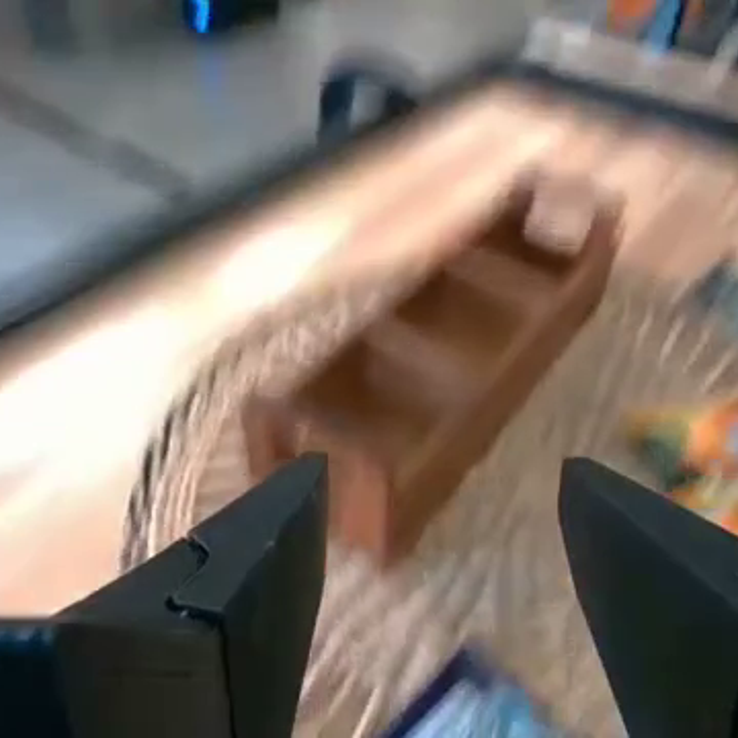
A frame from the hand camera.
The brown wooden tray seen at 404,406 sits 0.210 m from the gripper's fingertips.
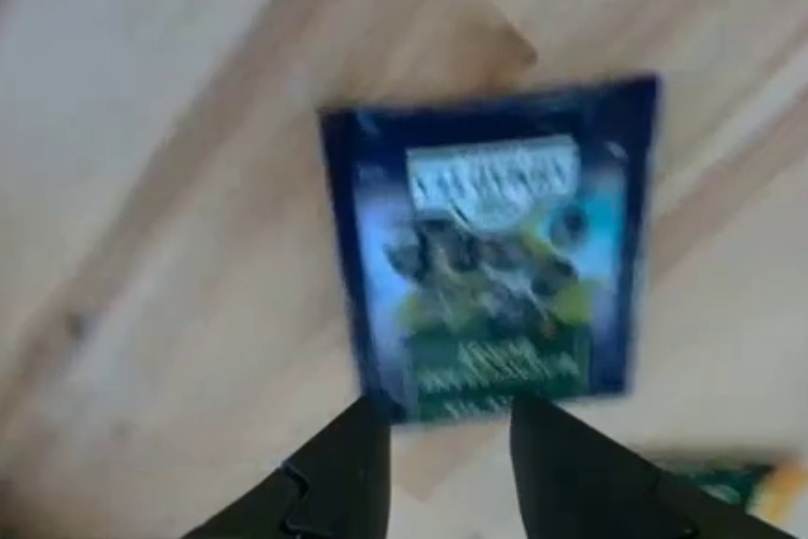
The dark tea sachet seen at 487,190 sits 0.047 m from the gripper's fingertips.
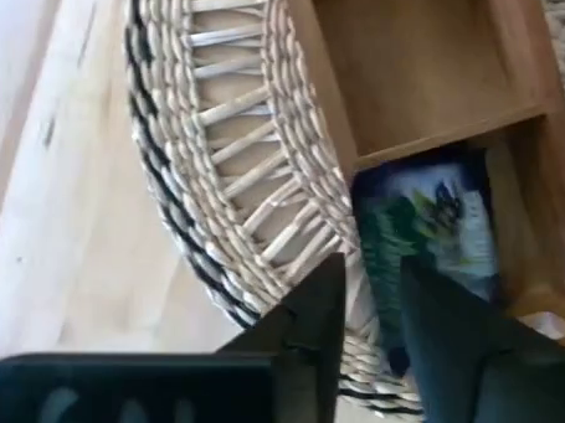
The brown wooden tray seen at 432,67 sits 0.099 m from the gripper's fingertips.
